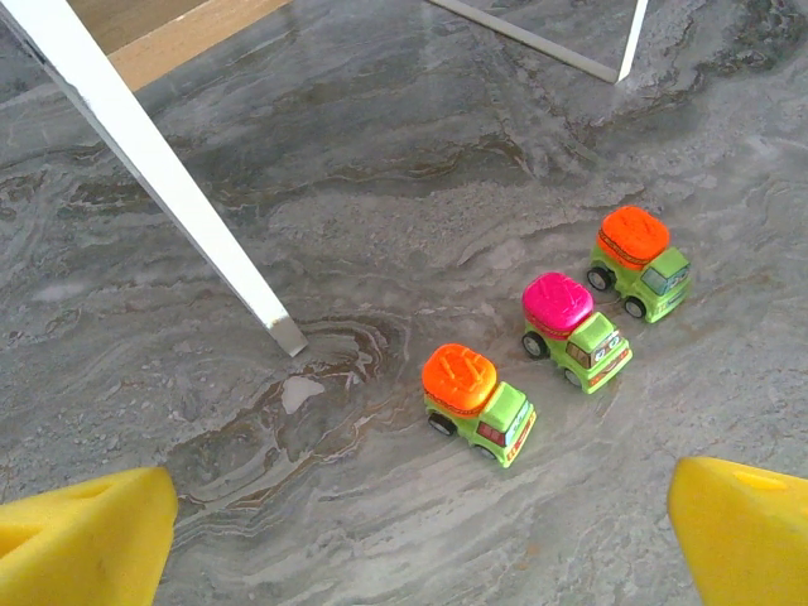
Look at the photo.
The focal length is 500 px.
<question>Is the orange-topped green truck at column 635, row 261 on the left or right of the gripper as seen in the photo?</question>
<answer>It's right for the orange-topped green truck at column 635, row 261.</answer>
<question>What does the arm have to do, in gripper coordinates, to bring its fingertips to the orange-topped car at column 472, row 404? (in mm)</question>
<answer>The fingertips will meet the orange-topped car at column 472, row 404 after a gripper-frame move of 23 mm right, 51 mm down and 94 mm forward.</answer>
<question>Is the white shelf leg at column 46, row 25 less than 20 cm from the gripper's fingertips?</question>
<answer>Yes</answer>
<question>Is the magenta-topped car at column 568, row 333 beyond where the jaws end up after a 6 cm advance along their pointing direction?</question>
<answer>Yes</answer>
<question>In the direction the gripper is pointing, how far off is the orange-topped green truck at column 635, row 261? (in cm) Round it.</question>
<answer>Looks like 15 cm.</answer>
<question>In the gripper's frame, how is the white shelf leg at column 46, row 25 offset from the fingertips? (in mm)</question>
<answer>The fingertips will meet the white shelf leg at column 46, row 25 after a gripper-frame move of 87 mm left, 81 mm up and 62 mm forward.</answer>
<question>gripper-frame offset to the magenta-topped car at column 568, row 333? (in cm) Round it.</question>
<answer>The gripper should go 7 cm right, 3 cm down and 12 cm forward.</answer>
